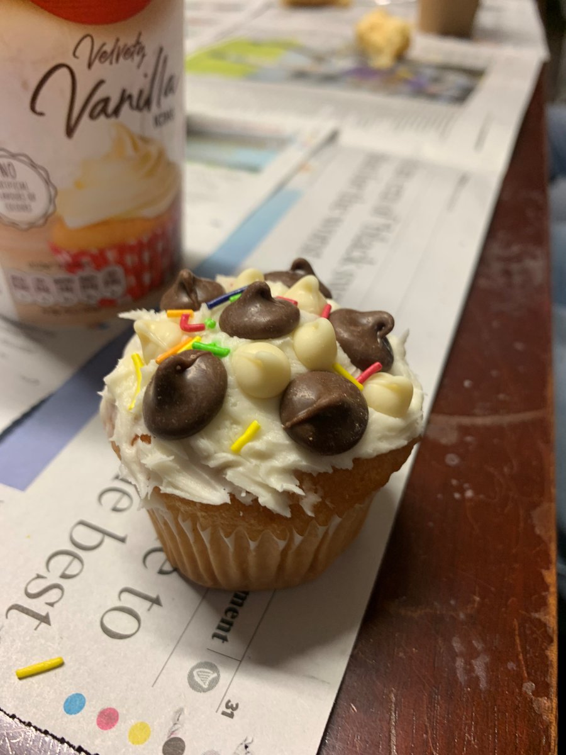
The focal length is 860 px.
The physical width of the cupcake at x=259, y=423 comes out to 6.6cm.
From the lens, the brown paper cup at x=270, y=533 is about 17.4cm away.
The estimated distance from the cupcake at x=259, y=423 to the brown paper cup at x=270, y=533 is 2.5cm.
